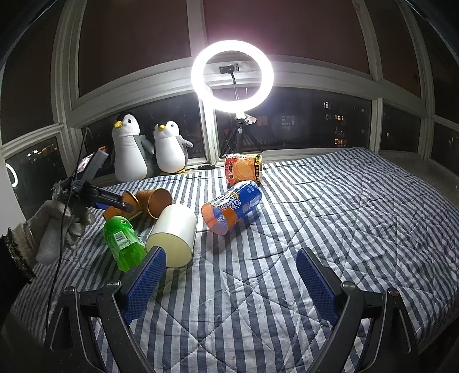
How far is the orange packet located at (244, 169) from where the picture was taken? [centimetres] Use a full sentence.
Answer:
Relative to the camera, the orange packet located at (244, 169) sits at a depth of 47.6 cm.
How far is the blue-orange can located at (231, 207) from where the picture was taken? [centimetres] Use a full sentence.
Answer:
Relative to the camera, the blue-orange can located at (231, 207) sits at a depth of 32.1 cm.
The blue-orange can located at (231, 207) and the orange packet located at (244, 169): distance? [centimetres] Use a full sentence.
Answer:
The blue-orange can located at (231, 207) and the orange packet located at (244, 169) are 18.5 cm apart.
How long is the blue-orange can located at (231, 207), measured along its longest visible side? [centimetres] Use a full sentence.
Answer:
The actual length of the blue-orange can located at (231, 207) is close to 13.4 cm.
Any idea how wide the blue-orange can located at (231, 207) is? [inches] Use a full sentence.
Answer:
The blue-orange can located at (231, 207) is approximately 2.3 in in width.
